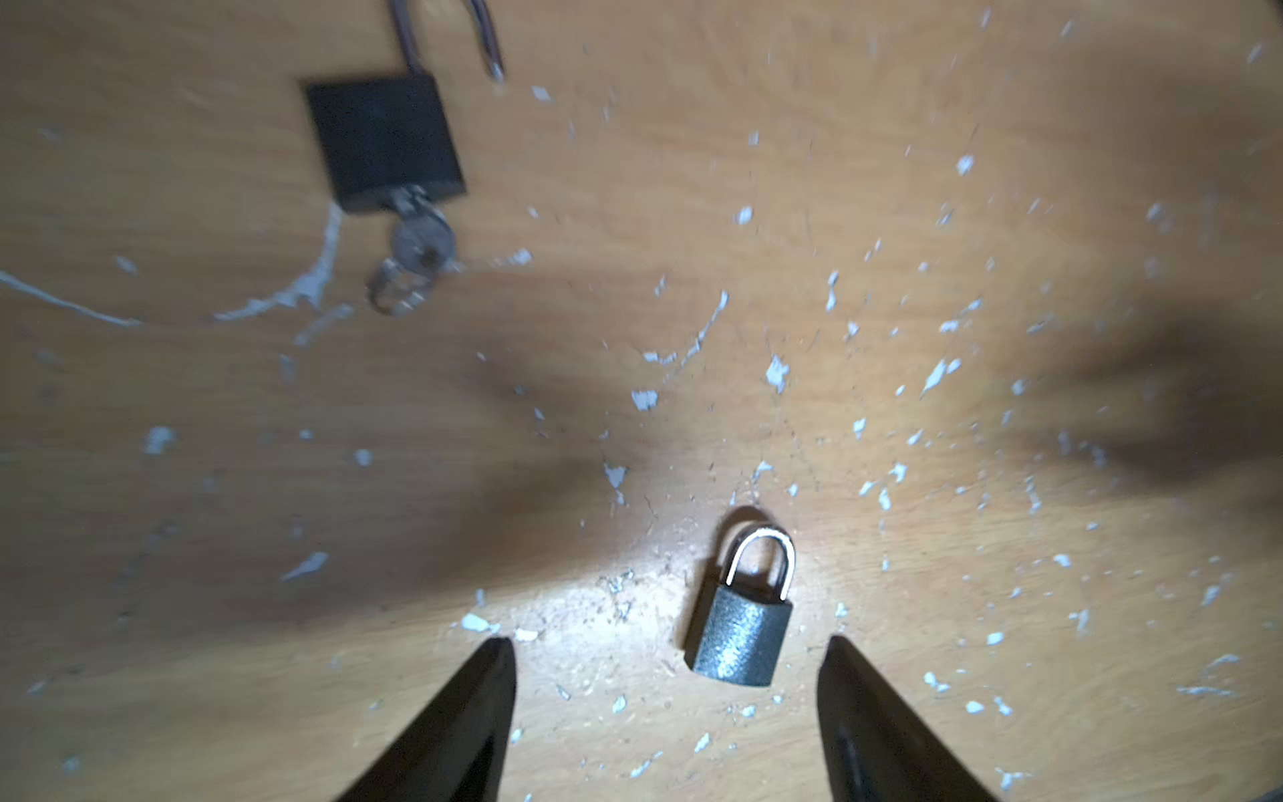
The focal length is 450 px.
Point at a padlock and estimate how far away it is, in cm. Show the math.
Position in the image: (746, 613)
Edge pixels: (704, 590), (790, 616)
Size in pixels = sqrt((790 - 704)^2 + (616 - 590)^2) = 90 px
True size ≈ 3.1 cm
Distance from the camera = focal length * true size / size in pixels = 450 * 3.1 / 90 = 15.5 cm
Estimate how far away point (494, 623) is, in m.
0.140
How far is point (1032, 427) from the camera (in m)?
0.201
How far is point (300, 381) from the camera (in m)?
0.123
